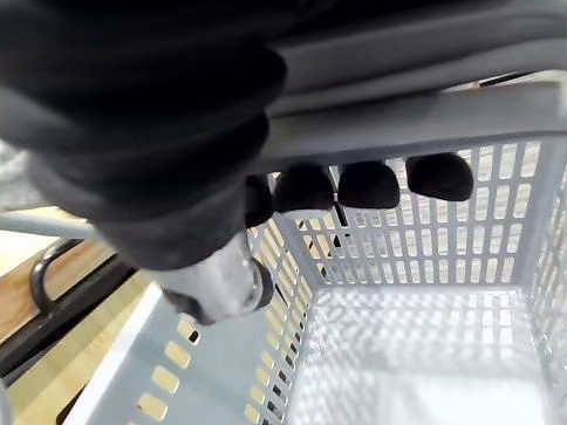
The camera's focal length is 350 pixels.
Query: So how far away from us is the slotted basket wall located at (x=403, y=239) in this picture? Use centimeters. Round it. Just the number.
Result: 32
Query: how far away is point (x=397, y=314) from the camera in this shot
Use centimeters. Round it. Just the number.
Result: 35
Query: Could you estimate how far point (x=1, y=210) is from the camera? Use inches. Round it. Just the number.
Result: 3
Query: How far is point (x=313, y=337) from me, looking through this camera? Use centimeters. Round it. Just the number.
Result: 36
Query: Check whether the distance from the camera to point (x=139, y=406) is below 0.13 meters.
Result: no
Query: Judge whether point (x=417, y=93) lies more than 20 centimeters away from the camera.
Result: no
